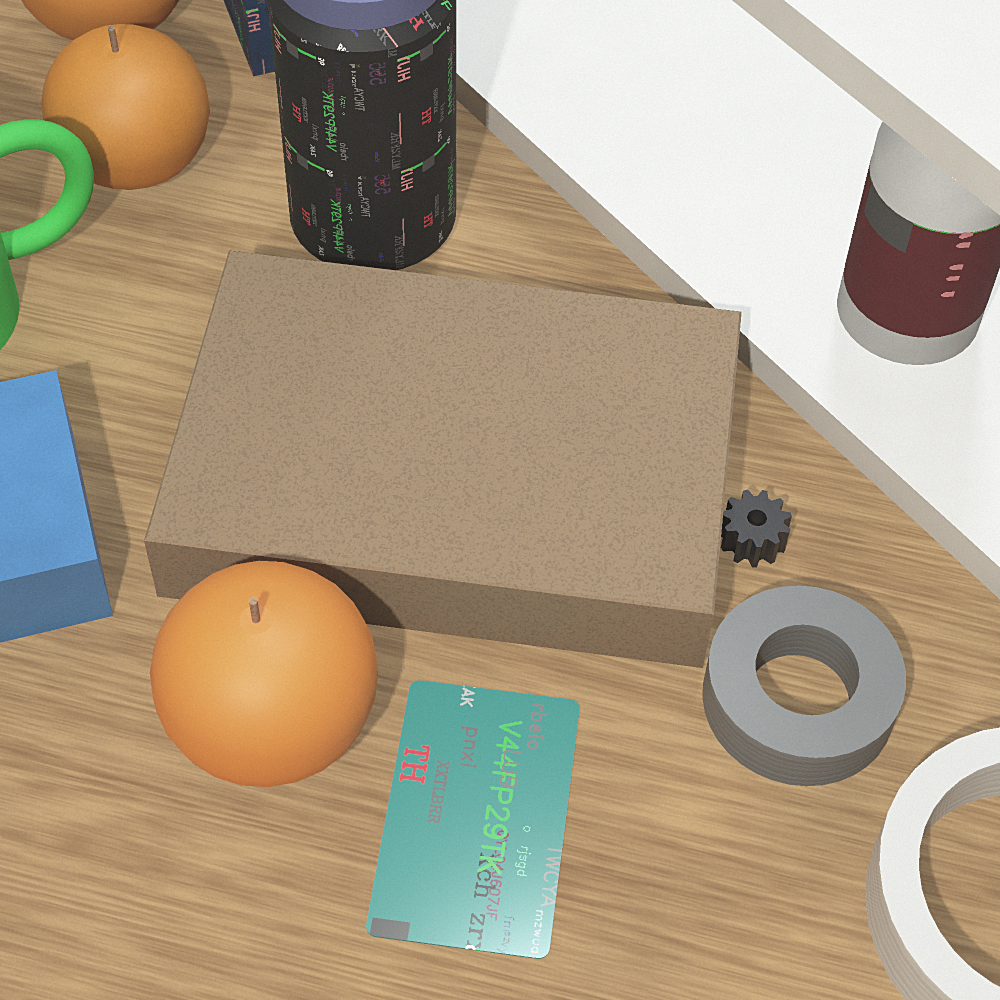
- Depth to the gear at pixel x=755, y=528, please. Answer in inches. Answer in a sentence.
- It's about 25.3 in away.
- which one closer to camera, the point at x=69, y=2 or the box at pixel x=459, y=454? Answer in a sentence.
- The box at pixel x=459, y=454 is the nearer one.
- dist the card at pixel x=475, y=820 to the gear at pixel x=755, y=528 in inches? Answer in a sentence.
- That's roughly 5.3 in.
- I'm wondering how far the box at pixel x=459, y=454 is from the point at x=469, y=74. Answer in inches. Tell me briefly.
- About 7.7 in.
- Is the point at x=770, y=163 nearer to the point the photo was taken from than the point at x=717, y=446?
- No.
